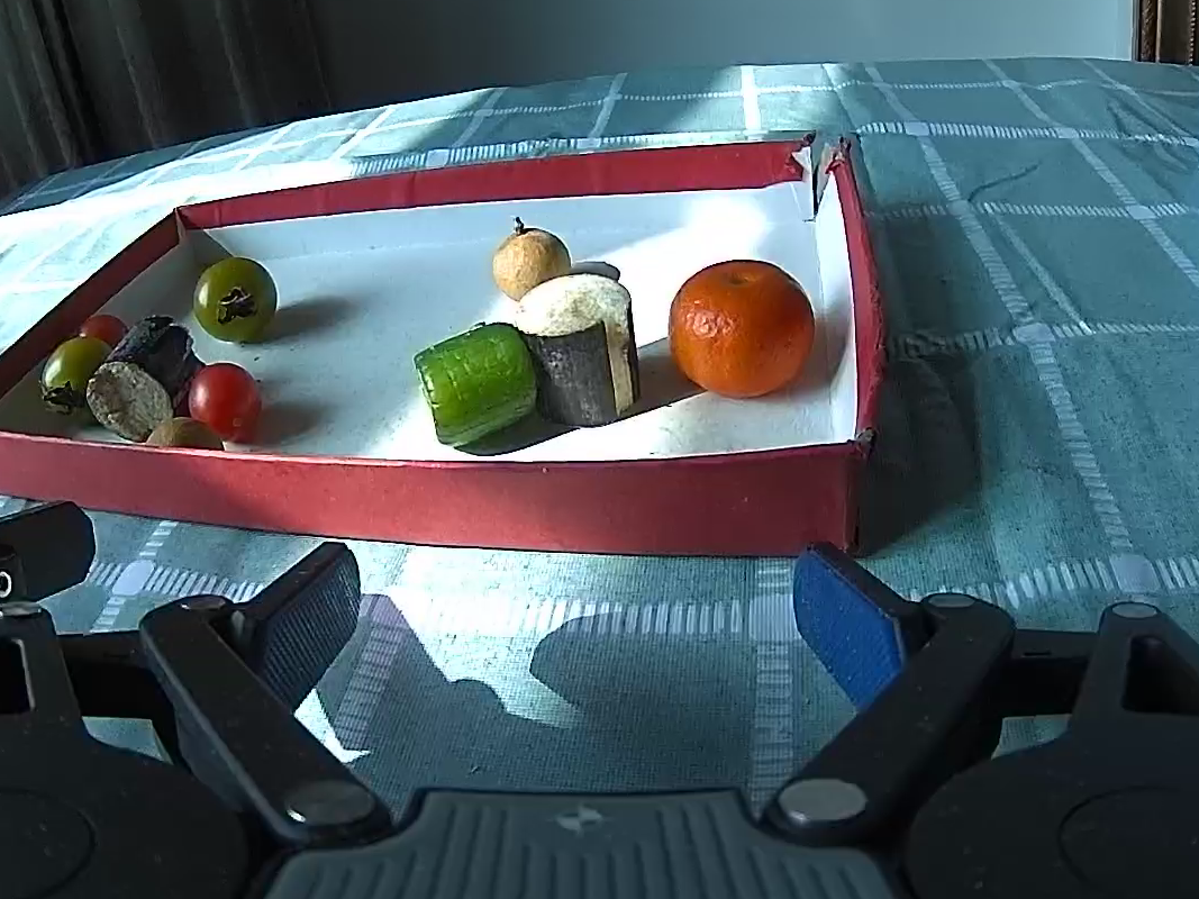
Operator: Teleop here, how wide is the orange so I can set the jaws?
A. 18 millimetres
B. 42 millimetres
C. 28 millimetres
Robot: B
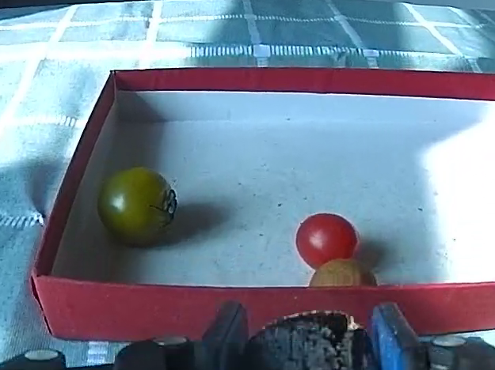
Operator: Teleop here, how wide is the yellow-green tomato at pixel (137, 201) so I can set the jaws?
A. 69 millimetres
B. 34 millimetres
Robot: B
